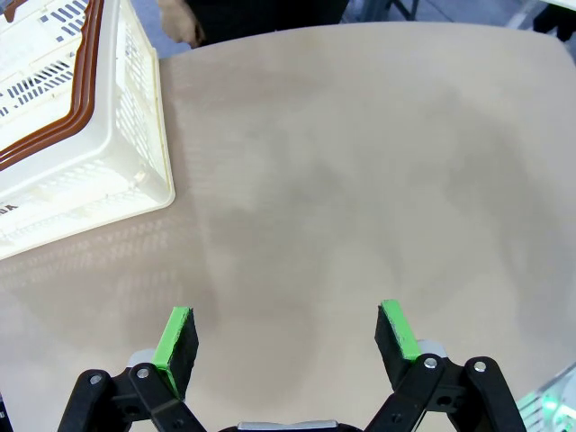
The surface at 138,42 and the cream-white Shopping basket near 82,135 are 23.6 cm apart.
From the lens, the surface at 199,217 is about 37.0 cm away.
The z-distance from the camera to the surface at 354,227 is 36.9 cm.
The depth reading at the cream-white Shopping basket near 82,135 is 18.6 cm.
